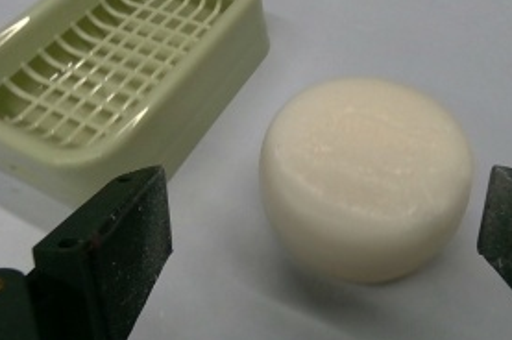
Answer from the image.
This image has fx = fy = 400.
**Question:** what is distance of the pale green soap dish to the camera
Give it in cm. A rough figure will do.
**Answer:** 16

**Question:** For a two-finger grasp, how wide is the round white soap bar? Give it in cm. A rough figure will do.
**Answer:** 6

